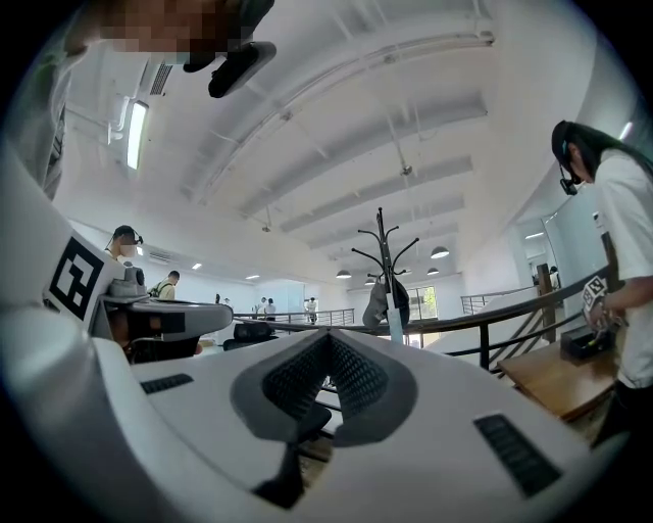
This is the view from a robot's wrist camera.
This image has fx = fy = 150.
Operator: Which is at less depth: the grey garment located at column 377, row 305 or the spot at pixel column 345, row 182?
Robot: Should be the grey garment located at column 377, row 305.
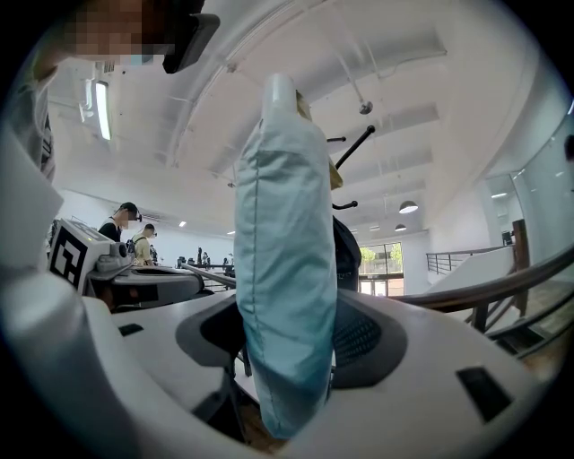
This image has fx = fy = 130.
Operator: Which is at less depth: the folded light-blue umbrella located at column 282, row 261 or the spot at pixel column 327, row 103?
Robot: Should be the folded light-blue umbrella located at column 282, row 261.
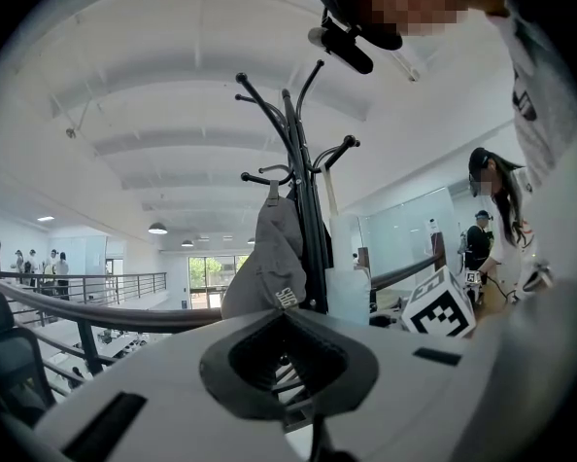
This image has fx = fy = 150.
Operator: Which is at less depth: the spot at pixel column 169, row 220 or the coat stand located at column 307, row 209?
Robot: Should be the coat stand located at column 307, row 209.
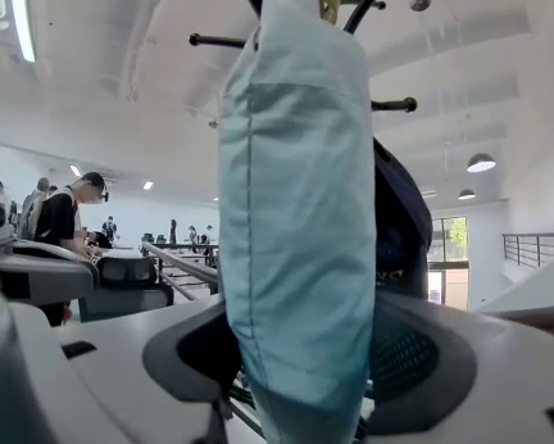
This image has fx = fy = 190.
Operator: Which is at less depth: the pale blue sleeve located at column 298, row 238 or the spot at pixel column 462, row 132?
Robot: Should be the pale blue sleeve located at column 298, row 238.
